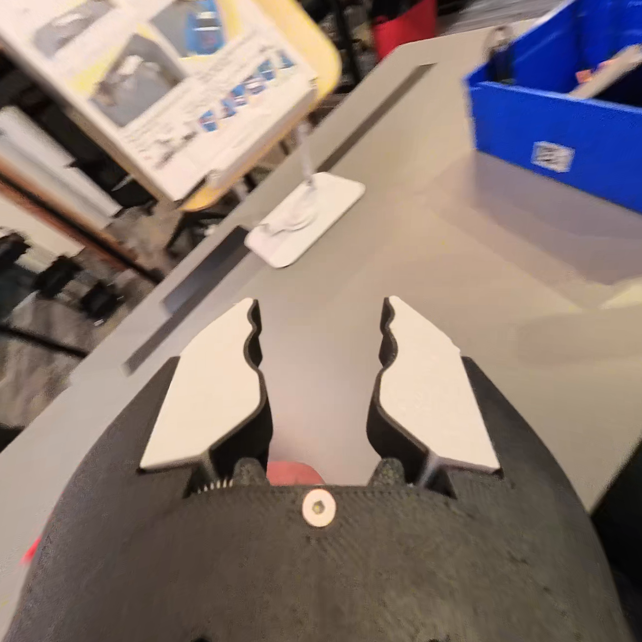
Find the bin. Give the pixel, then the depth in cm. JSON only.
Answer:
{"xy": [555, 118], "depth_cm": 29.7}

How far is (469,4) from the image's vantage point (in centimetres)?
224.9

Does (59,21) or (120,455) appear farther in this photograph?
(59,21)

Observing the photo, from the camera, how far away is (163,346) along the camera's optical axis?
1.721ft

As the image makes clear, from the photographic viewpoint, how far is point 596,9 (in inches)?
13.97

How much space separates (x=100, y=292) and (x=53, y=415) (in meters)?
2.061

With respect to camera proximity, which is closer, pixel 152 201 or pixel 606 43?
pixel 606 43

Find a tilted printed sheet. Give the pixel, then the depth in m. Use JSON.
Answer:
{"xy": [167, 80], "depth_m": 0.365}

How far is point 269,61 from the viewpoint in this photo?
1.267 ft

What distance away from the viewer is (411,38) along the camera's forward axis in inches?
84.58

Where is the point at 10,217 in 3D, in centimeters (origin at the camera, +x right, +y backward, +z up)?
(-320.2, -278.1, 106.8)

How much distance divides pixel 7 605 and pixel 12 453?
0.970 ft

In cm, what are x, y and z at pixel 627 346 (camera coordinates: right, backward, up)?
(27.4, -24.1, -2.3)

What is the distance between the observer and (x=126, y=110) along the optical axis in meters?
0.357

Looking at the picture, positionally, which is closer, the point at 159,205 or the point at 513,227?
the point at 513,227

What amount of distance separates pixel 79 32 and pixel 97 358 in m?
0.556

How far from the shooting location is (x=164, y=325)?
55.9 cm

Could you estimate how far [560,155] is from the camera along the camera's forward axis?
321mm

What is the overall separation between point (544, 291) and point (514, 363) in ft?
0.299
